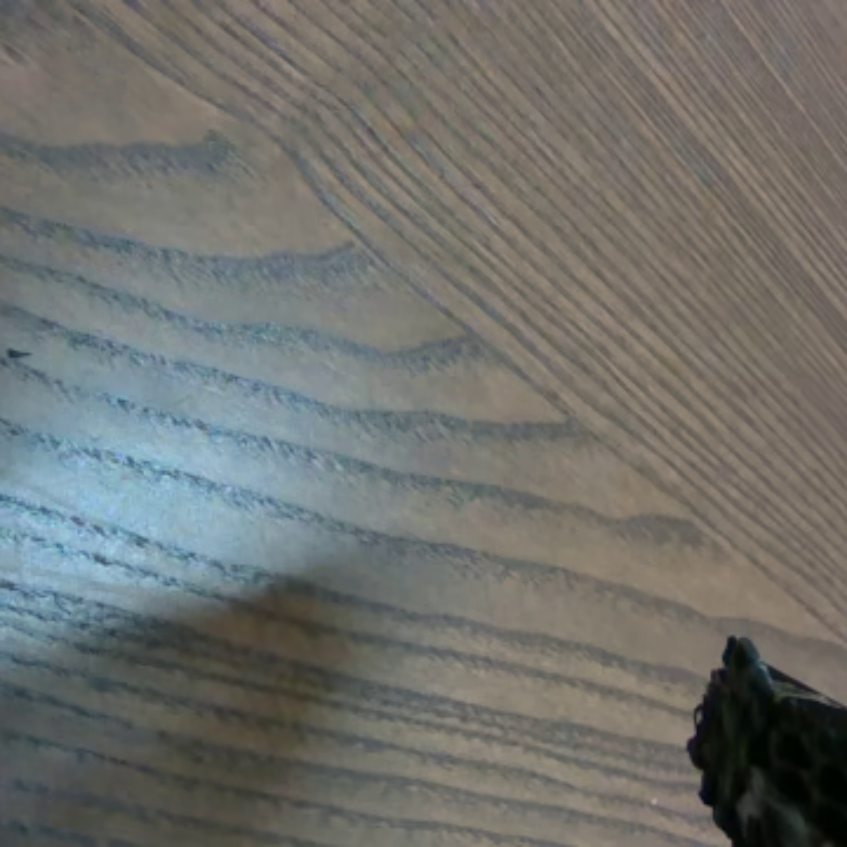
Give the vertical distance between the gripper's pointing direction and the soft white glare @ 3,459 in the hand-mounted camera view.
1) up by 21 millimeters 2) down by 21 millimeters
1) up by 21 millimeters
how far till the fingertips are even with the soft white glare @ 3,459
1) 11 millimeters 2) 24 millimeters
2) 24 millimeters
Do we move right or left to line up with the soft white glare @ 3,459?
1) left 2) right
1) left
